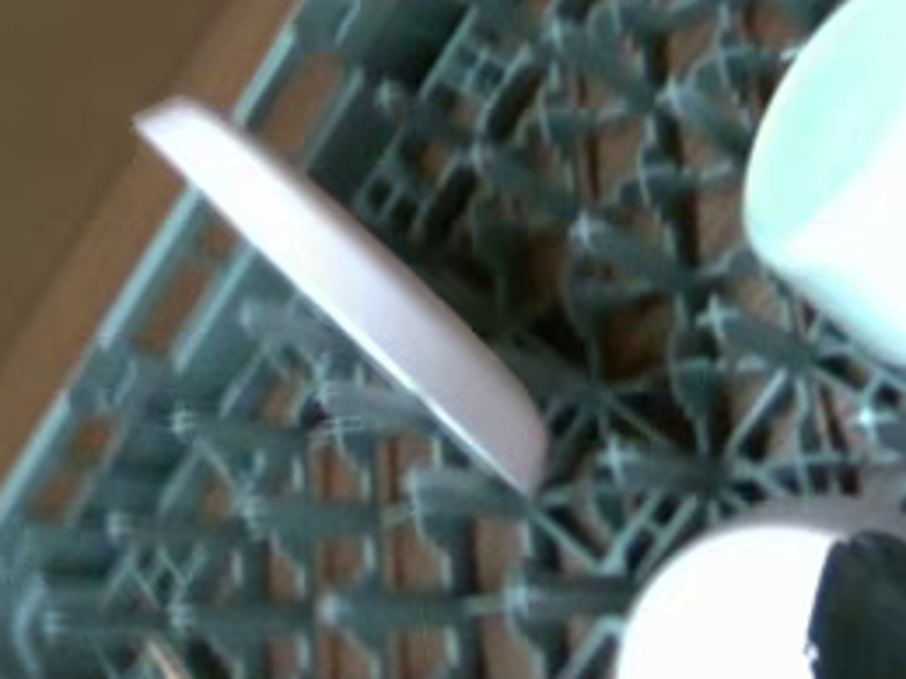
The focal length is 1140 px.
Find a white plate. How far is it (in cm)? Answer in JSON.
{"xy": [355, 281], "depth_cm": 30.6}
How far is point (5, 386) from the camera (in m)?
0.69
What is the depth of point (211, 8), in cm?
65.1
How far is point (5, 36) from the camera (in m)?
0.59
